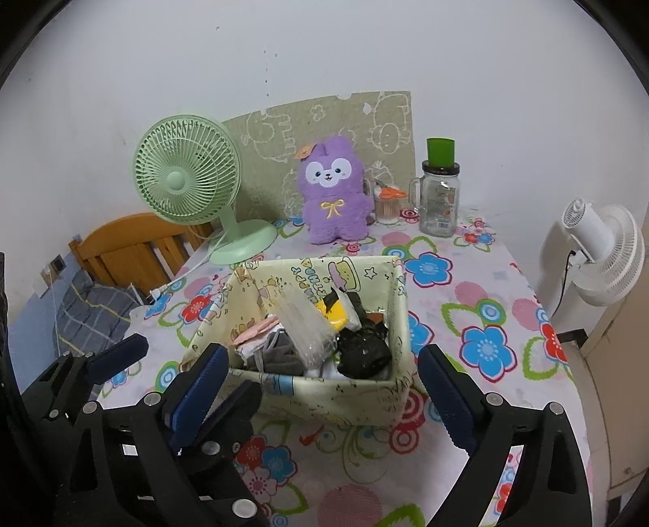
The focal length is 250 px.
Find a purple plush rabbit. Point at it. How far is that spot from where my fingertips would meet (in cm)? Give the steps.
Where the fingertips would meet: pixel (324, 346), depth ≈ 12.9 cm
Purple plush rabbit: pixel (335, 191), depth ≈ 45.1 cm
Forward = object depth − fingertip depth = 45.1 − 12.9 = 32.2 cm
Right of the fingertips ≈ 2.3 cm
Down from the fingertips ≈ -20.0 cm
Total distance = √(forward² + right² + down²) = √(32.2² + 2.3² + (-20.0)²) = 38.0 cm
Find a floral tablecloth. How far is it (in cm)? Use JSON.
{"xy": [467, 324], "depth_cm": 28.5}
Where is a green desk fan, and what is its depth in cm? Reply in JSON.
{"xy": [191, 174], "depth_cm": 34.5}
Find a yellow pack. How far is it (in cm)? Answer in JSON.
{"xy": [335, 314], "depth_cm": 22.6}
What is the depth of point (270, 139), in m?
0.504
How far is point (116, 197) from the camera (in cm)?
62.6
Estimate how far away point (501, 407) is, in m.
0.059
